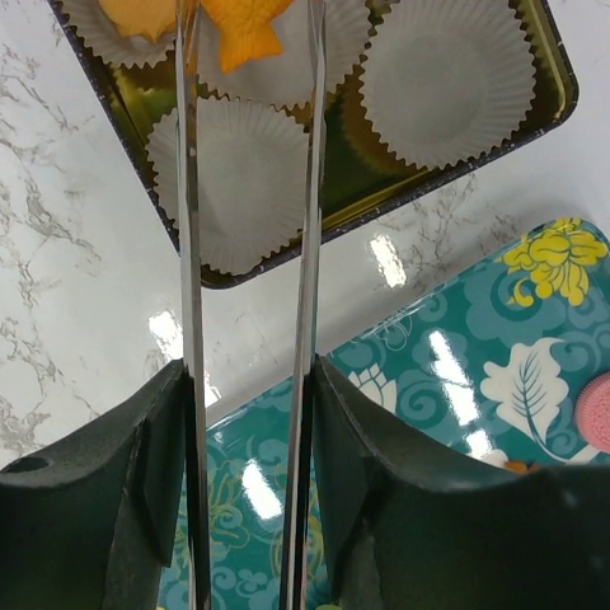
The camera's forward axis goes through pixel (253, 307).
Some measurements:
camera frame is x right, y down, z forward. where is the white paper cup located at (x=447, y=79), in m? (0.090, -0.105, 0.229)
